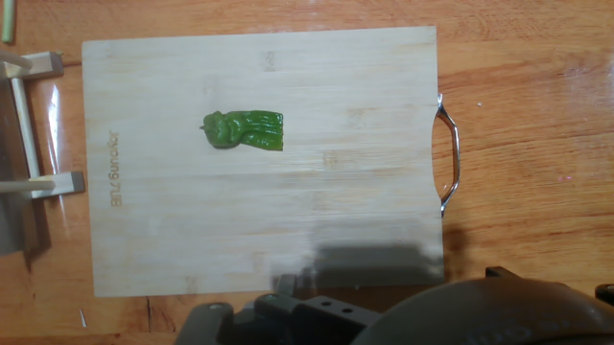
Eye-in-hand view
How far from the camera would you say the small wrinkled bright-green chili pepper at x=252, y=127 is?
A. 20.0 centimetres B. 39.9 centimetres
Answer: B.
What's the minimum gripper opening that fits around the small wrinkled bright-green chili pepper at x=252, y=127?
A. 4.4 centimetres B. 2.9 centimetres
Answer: B.
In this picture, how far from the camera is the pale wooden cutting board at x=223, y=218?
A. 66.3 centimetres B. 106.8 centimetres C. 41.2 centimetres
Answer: C.
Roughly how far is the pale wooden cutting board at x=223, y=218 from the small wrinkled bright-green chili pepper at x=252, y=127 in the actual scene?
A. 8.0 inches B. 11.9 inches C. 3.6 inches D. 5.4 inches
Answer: C.
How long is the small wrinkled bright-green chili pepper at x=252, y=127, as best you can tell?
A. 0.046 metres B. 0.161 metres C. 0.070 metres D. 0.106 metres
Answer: C.
